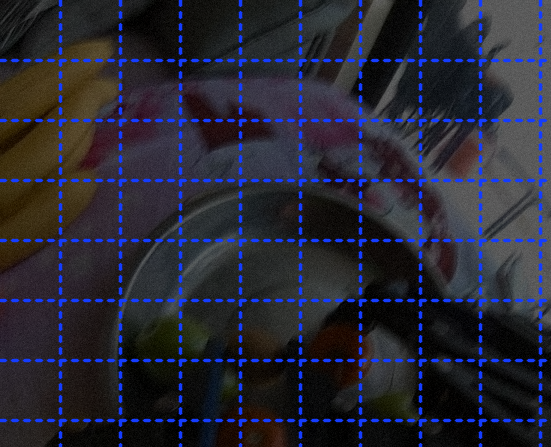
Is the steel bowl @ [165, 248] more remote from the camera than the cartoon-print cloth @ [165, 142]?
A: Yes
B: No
B: No
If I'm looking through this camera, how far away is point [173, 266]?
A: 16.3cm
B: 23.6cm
A: 16.3cm
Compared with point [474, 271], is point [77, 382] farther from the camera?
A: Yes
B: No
B: No
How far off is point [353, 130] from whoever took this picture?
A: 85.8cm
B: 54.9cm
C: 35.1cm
C: 35.1cm
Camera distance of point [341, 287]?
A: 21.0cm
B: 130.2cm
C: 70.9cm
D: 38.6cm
A: 21.0cm
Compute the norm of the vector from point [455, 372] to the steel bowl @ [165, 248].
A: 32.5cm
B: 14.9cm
B: 14.9cm
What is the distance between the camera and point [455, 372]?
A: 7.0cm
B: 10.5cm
A: 7.0cm
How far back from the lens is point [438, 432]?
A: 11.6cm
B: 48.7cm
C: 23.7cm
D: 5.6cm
D: 5.6cm
